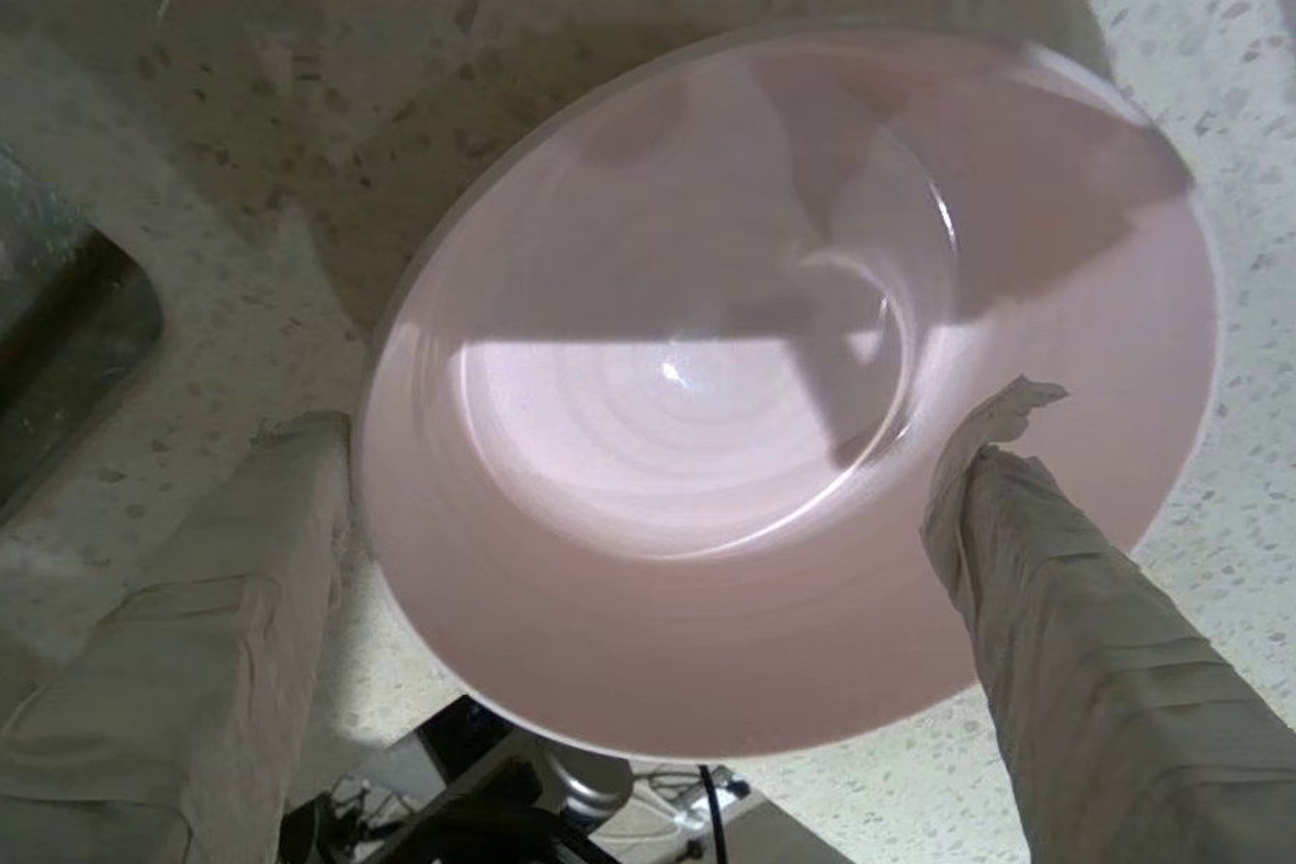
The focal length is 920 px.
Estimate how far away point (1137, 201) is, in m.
0.119
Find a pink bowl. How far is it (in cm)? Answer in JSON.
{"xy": [773, 384], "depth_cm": 16.9}
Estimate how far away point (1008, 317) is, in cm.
15.2
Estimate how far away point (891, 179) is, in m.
0.147
